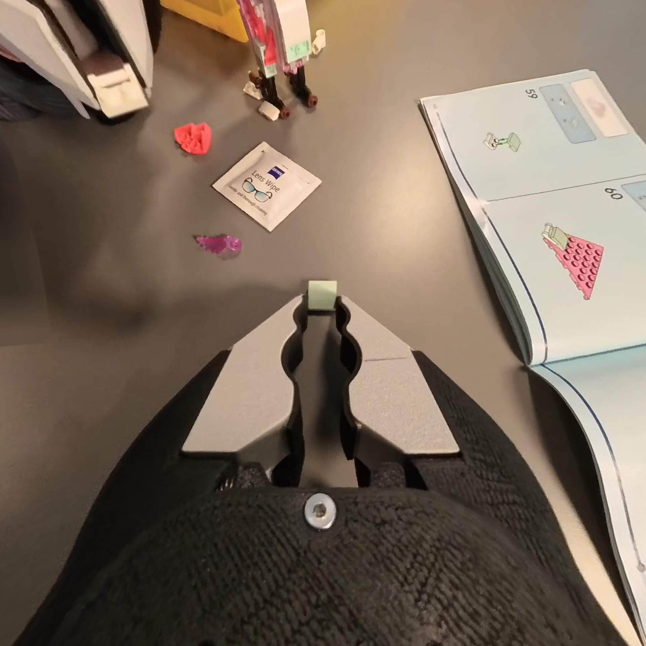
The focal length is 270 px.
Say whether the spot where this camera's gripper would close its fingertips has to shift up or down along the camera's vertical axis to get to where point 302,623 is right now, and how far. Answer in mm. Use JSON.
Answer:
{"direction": "down", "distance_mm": 56}

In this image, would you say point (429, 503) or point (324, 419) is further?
point (324, 419)

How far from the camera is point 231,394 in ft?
0.260

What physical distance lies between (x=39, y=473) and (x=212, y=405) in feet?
0.452

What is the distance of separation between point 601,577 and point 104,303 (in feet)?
0.913

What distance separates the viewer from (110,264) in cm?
17.1

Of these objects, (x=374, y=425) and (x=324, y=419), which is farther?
(x=324, y=419)

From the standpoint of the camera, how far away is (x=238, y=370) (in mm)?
88

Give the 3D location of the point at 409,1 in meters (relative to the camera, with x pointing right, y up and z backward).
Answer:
(0.075, 0.277, -0.233)

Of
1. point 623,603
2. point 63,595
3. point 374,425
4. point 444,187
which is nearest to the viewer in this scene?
point 63,595

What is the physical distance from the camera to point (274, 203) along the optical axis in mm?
178

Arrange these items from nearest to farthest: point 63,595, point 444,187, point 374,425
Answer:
point 63,595, point 374,425, point 444,187

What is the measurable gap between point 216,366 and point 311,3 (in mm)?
335

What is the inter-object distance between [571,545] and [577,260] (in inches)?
5.28

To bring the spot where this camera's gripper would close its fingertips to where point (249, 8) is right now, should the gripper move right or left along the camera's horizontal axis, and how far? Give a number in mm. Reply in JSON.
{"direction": "left", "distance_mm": 43}

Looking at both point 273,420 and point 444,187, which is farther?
point 444,187

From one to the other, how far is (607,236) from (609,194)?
0.110ft

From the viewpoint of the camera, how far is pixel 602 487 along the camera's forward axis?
11.1cm

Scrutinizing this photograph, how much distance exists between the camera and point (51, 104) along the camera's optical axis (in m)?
0.197

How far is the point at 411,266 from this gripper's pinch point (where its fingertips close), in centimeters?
5.7

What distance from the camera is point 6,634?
117mm

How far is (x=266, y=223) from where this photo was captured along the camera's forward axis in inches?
6.84

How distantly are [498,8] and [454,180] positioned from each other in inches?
7.34

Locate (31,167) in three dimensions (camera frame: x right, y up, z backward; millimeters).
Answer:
(-215, 115, -200)

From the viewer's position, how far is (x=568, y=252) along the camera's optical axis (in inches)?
5.73

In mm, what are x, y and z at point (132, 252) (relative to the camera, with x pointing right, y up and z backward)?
(-122, 45, -173)

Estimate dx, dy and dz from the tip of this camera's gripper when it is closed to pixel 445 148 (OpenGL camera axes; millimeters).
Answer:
(82, 103, -29)
